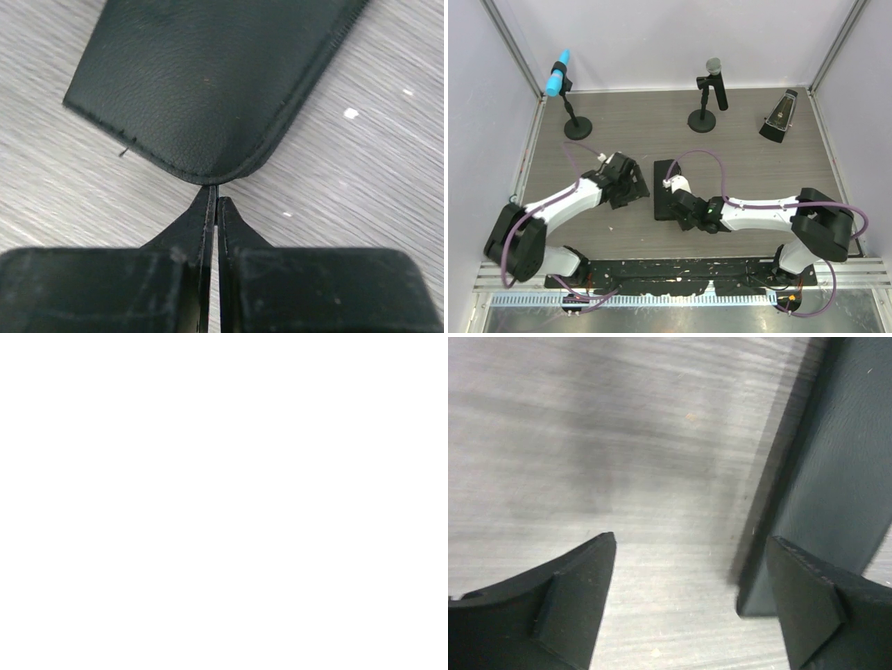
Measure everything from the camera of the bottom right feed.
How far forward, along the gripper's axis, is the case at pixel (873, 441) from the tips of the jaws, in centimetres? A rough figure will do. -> 7 centimetres
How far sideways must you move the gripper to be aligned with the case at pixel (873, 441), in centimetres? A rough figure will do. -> Right: 12 centimetres
